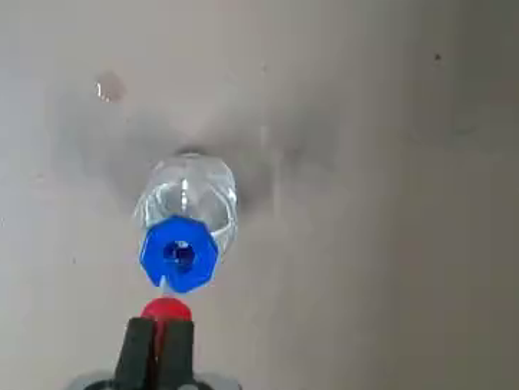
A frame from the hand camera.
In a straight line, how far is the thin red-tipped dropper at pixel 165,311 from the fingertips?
0.9 centimeters.

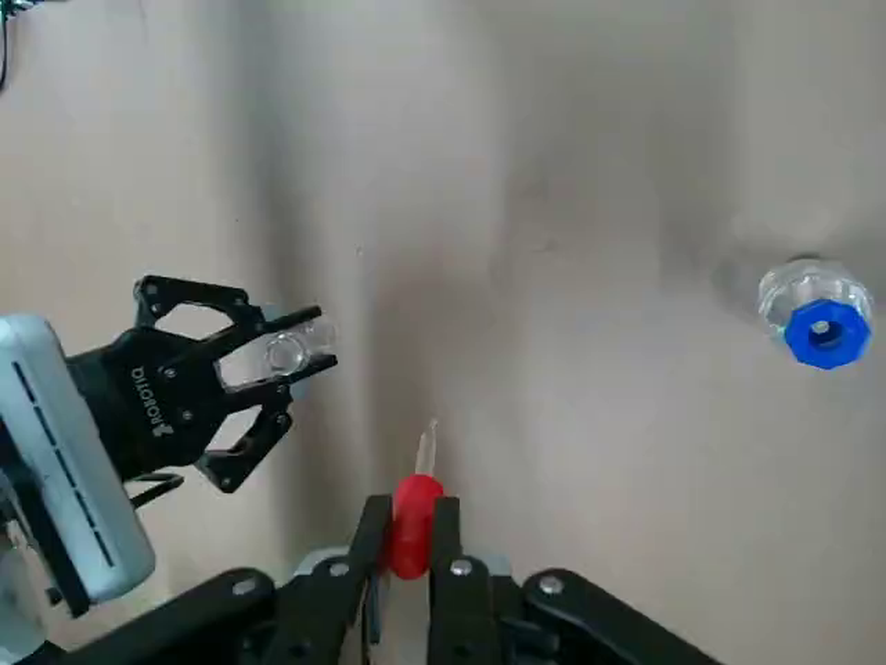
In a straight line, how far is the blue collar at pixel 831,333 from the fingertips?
25.4 centimeters.

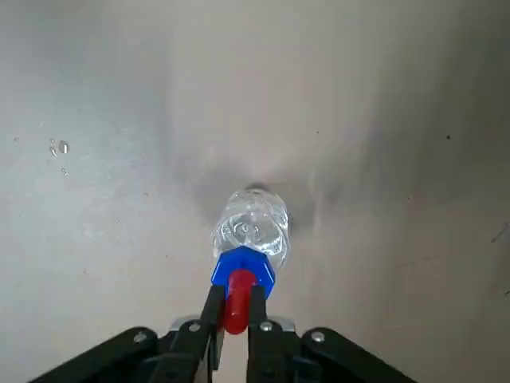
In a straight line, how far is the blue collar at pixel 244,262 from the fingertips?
2.3 centimeters.

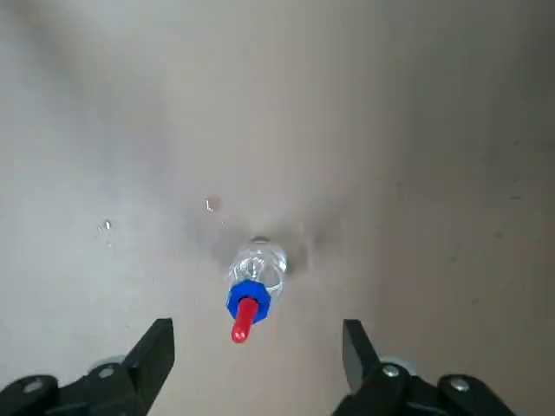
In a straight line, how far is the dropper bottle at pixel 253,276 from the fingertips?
13.3 centimeters.

